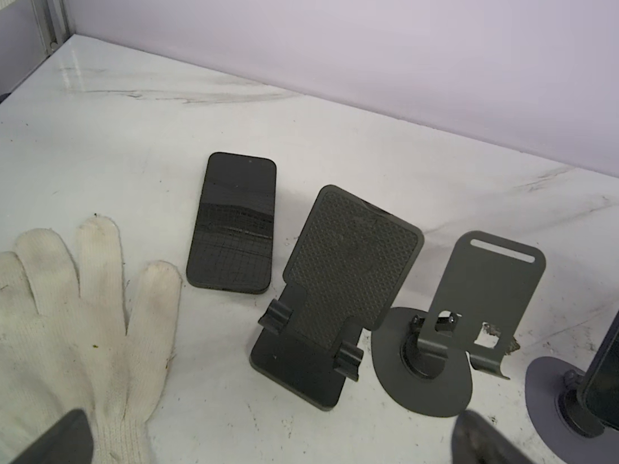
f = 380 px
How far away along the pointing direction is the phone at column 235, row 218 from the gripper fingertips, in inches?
10.3 inches in the pointing direction.
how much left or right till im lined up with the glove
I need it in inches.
6.1 inches left, roughly.
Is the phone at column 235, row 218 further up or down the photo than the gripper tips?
In the photo, the phone at column 235, row 218 appears further up.
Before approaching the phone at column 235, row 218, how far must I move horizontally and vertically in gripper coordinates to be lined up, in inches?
Go 1.6 inches left and 3.0 inches down.
